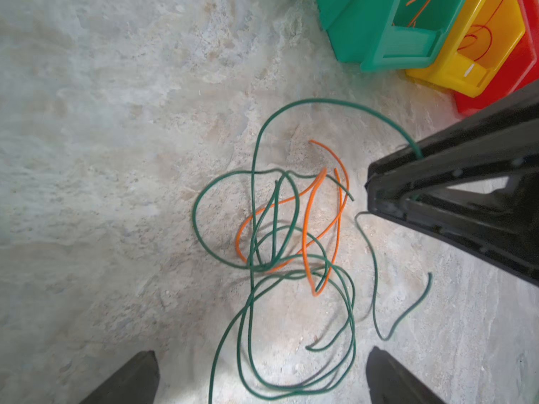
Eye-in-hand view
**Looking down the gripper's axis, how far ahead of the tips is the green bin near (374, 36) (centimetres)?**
16 cm.

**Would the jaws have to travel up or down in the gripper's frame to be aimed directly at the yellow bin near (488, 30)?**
Up.

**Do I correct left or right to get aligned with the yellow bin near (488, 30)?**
Right.

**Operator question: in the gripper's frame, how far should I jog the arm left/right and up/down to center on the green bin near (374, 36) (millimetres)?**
Right by 85 mm, then up by 125 mm.

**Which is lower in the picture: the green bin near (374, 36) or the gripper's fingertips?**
The gripper's fingertips.

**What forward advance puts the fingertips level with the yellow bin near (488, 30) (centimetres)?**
28 cm.

